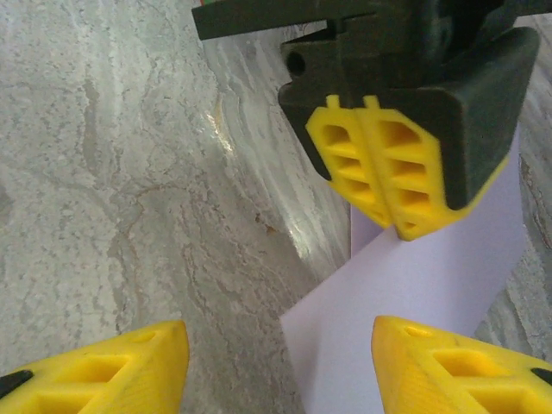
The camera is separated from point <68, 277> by 4.6 in.
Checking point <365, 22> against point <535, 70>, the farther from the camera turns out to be point <535, 70>.
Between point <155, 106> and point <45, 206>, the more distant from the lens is point <155, 106>.
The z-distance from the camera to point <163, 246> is 5.3 in.
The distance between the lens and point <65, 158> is 5.2 in.
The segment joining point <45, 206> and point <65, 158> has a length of 0.8 in.
